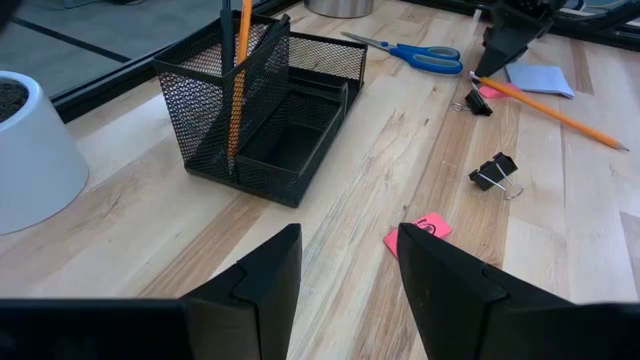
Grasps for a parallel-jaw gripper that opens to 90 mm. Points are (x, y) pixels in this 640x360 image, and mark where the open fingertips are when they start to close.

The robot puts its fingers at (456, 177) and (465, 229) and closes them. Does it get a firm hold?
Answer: No

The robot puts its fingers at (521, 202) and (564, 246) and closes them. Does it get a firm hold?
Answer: No

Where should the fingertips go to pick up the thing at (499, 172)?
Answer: [[479, 164], [501, 197]]

